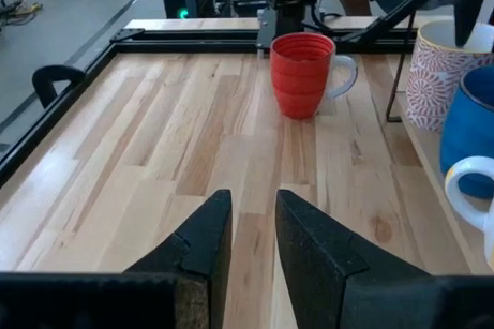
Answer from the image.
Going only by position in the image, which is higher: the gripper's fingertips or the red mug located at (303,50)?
The red mug located at (303,50)
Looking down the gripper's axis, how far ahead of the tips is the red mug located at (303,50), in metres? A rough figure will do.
Approximately 0.41 m
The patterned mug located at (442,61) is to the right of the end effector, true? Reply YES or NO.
YES
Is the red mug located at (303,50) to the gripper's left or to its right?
Right
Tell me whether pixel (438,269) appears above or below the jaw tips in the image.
Below
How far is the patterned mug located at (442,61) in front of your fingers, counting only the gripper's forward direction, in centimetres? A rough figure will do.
Approximately 26 cm
